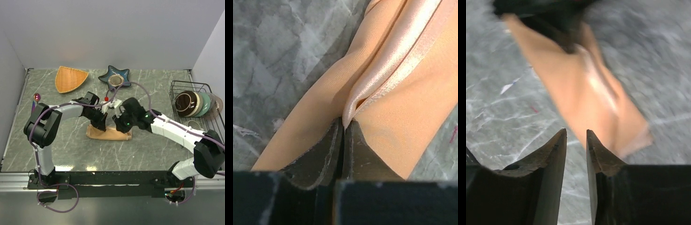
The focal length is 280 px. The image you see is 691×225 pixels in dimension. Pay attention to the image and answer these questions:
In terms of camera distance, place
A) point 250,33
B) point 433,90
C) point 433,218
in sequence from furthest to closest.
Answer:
point 433,90 → point 250,33 → point 433,218

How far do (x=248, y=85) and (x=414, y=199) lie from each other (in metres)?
0.113

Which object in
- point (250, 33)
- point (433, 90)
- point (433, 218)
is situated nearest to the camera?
point (433, 218)

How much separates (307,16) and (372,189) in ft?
0.374

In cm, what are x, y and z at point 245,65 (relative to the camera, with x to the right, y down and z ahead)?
(-4.6, -2.2, 12.6)

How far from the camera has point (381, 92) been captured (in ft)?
0.456

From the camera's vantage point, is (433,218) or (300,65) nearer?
(433,218)

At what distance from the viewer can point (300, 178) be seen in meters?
0.074

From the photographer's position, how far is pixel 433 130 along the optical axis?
16.8 centimetres

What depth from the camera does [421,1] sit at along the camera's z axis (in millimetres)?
132

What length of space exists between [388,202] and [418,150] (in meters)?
0.143

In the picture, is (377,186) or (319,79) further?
(319,79)

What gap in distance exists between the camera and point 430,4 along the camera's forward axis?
134 millimetres

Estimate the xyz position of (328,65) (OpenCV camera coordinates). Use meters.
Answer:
(-0.009, -0.025, 0.143)

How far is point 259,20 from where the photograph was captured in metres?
0.122

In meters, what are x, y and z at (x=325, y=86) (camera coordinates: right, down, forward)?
(-0.010, -0.013, 0.133)

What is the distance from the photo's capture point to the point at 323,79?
0.135 metres

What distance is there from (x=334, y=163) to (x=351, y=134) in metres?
0.032

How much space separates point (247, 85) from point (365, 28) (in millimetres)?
63

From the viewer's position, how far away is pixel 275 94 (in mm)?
136

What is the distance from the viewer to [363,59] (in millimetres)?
132

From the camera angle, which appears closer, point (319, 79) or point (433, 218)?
point (433, 218)

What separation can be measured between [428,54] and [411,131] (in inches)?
1.82
